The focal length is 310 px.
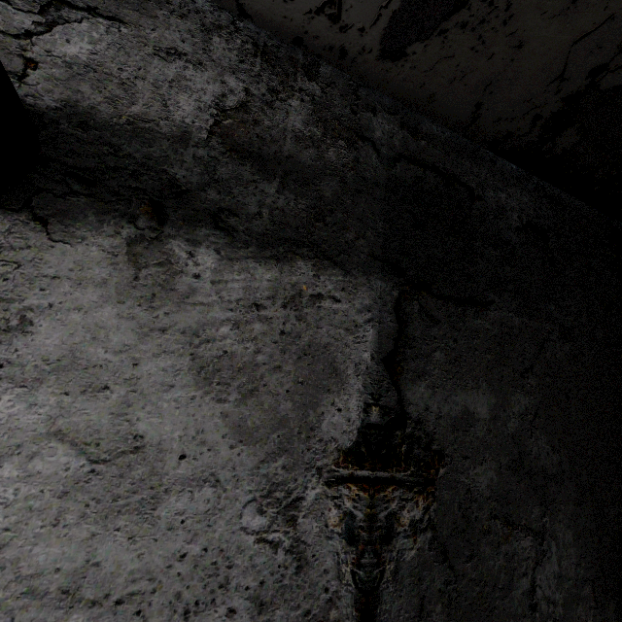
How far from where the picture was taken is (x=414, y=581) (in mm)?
1723

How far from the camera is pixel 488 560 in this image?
1.94 metres

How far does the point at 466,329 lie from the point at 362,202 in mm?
1252

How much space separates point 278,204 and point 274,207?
0.13ft

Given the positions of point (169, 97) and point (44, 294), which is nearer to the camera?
point (44, 294)

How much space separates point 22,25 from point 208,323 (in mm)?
1917

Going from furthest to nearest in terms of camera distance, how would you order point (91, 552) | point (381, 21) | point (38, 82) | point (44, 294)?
point (381, 21) > point (38, 82) > point (44, 294) > point (91, 552)

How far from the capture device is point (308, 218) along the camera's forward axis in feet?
6.87

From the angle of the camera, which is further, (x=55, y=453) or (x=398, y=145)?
(x=398, y=145)

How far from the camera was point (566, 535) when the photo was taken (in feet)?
7.32

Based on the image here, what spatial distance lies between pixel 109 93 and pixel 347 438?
241cm

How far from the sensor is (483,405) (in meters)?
2.25

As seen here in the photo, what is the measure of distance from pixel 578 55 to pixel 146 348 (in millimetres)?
3597

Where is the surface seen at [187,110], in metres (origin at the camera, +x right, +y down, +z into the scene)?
(-0.78, -1.26, 1.95)

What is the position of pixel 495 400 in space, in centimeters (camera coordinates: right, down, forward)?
(137, 67, 231)

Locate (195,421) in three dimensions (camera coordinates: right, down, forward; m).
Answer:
(-0.56, 0.54, 1.52)

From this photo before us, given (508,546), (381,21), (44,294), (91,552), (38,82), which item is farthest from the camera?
(381,21)

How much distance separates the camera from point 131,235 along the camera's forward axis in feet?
5.34

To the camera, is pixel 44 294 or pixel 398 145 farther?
pixel 398 145

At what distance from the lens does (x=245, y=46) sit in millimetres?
2281

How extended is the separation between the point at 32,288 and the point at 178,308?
0.61 meters

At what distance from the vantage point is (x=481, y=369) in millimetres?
2340

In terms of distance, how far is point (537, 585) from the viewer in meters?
2.03
